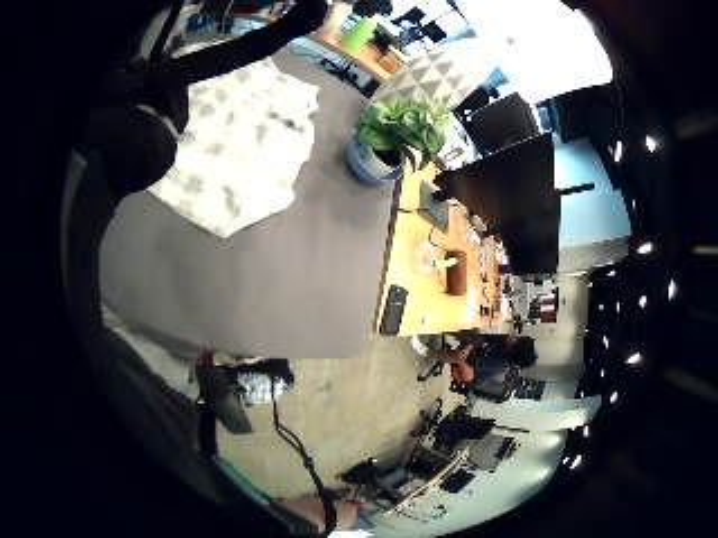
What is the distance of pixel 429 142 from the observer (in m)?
0.234

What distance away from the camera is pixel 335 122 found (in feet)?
1.170
